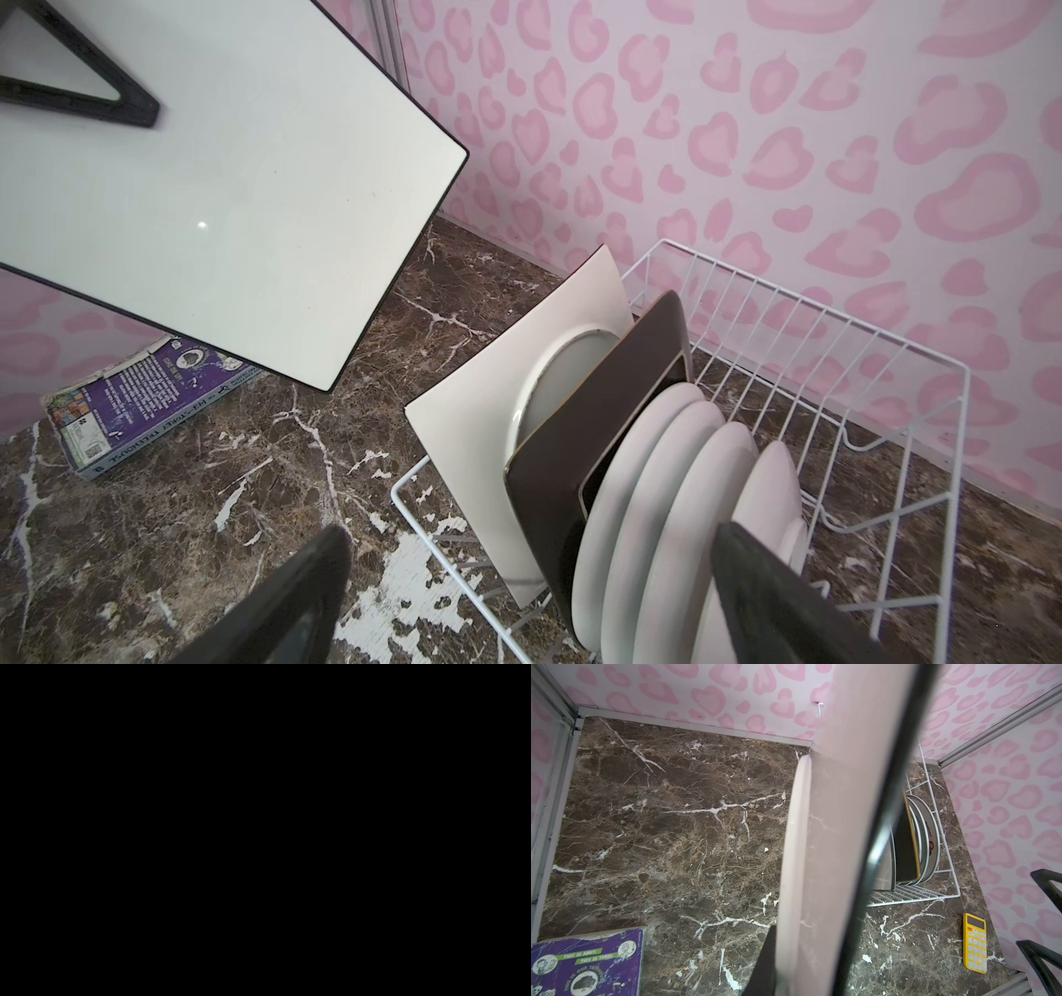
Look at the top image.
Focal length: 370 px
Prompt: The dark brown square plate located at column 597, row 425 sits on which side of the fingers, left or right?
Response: right

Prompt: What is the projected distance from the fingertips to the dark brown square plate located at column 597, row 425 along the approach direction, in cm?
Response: 11.7

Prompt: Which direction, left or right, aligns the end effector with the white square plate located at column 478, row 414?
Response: left

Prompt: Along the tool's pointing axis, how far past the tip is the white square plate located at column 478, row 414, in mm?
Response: 125

